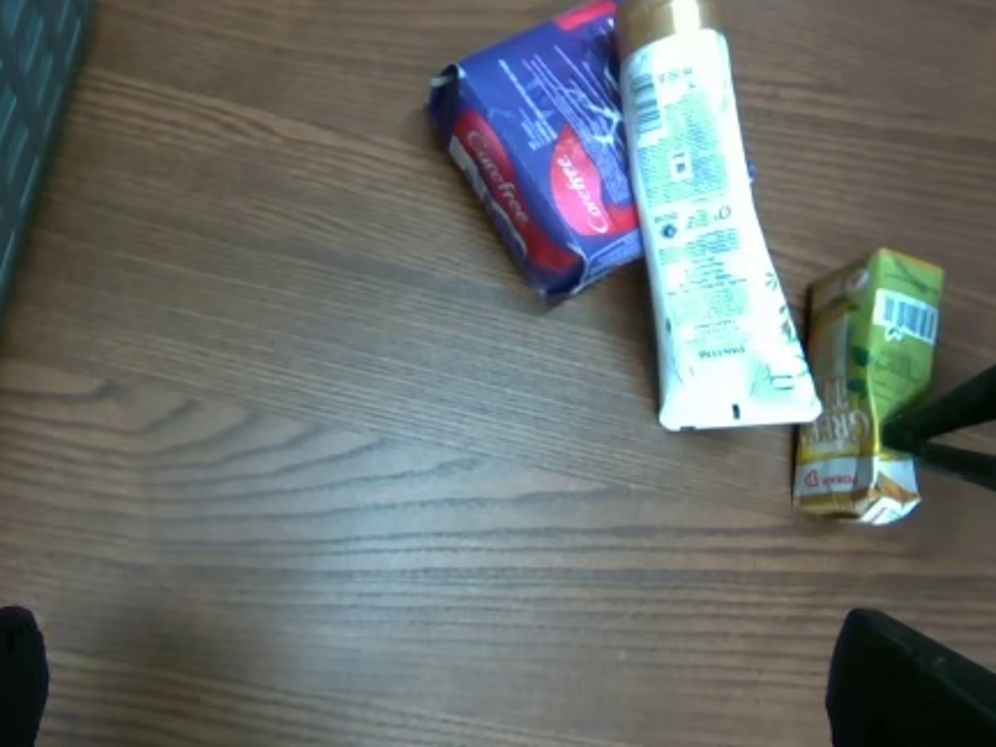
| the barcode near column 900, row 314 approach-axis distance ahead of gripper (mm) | 282 |
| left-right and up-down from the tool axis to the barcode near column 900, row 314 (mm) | 239 right and 60 down |
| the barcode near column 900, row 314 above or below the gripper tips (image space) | above |
